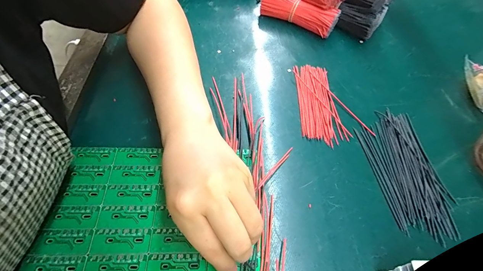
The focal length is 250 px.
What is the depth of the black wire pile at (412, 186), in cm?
26.9
